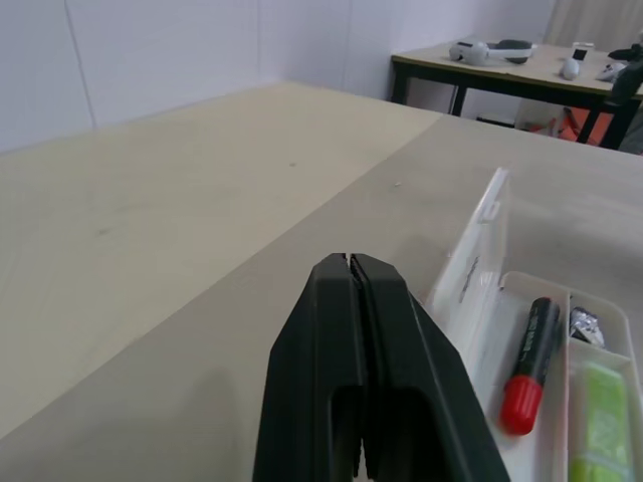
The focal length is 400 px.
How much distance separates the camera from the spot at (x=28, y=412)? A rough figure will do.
Depth: 19 centimeters.
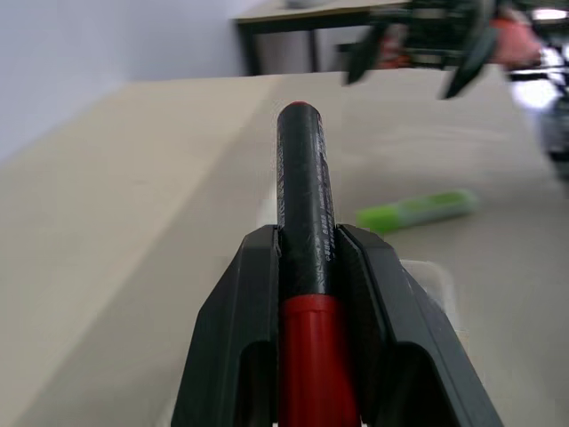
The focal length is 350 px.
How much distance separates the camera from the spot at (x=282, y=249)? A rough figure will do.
Depth: 9 centimeters.
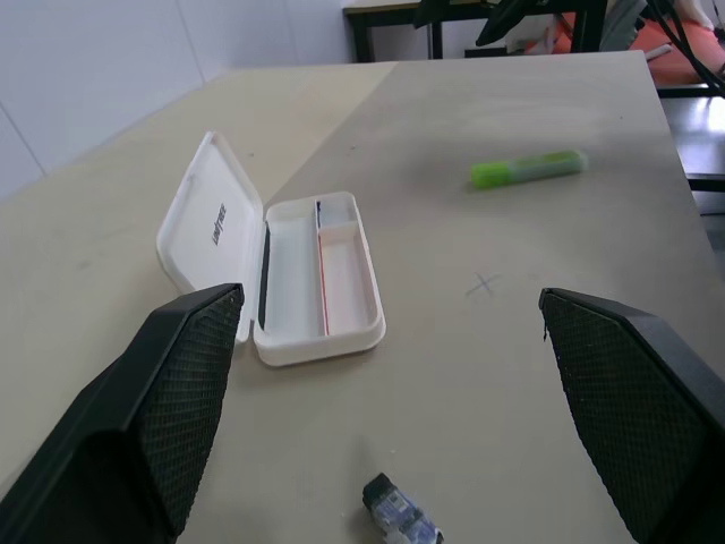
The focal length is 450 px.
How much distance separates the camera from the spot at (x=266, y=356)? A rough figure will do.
Depth: 26 centimeters.
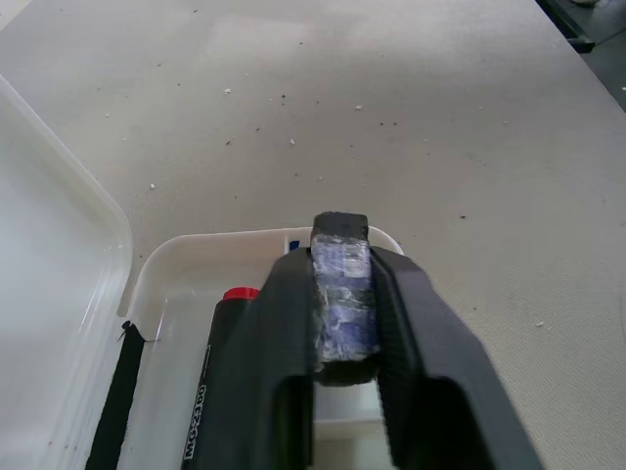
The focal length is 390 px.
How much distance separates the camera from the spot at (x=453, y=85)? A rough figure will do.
Depth: 20 centimeters.
